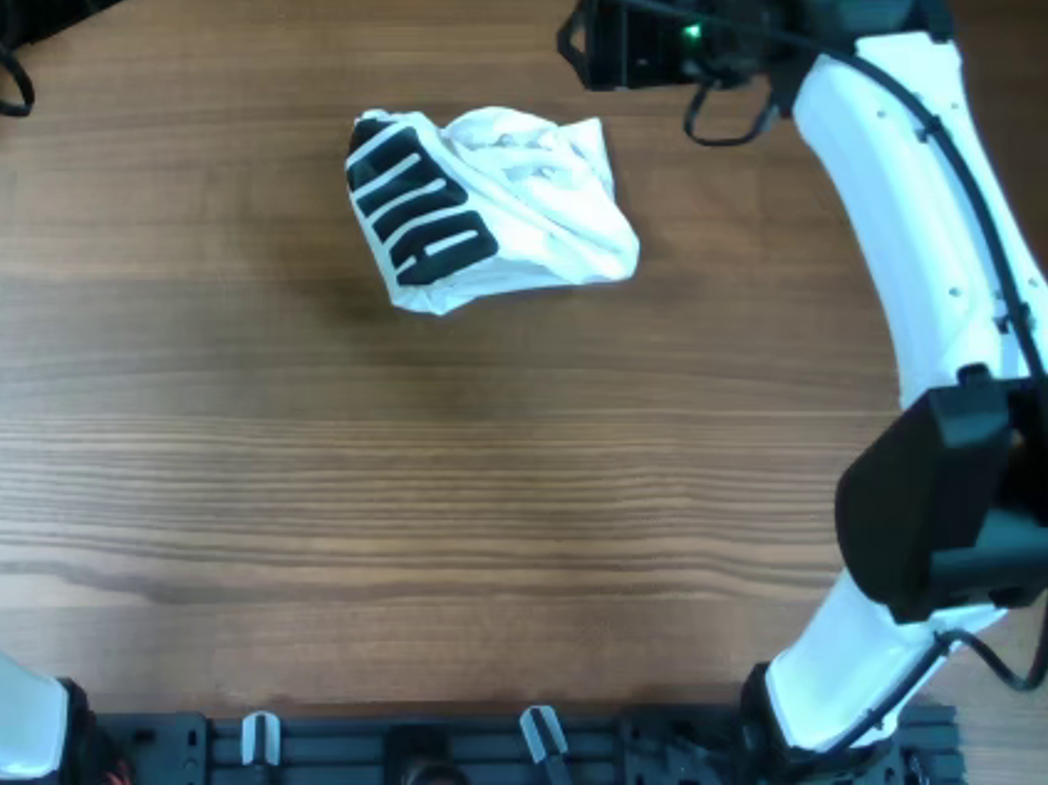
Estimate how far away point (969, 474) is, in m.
0.443
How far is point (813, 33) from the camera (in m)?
0.529
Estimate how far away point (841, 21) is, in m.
0.532
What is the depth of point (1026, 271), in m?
0.469
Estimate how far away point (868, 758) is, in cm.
67.5
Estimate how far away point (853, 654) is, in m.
0.584
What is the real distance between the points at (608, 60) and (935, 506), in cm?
37.6
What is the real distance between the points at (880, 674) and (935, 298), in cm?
21.9
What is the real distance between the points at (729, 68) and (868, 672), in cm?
34.4
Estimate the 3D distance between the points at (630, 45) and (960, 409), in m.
0.343
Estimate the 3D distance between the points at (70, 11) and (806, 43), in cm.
37.4
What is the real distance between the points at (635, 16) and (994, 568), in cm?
38.1
